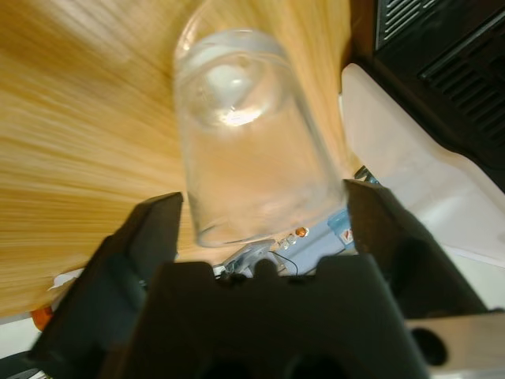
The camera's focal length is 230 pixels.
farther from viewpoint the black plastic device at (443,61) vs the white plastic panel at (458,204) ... white plastic panel
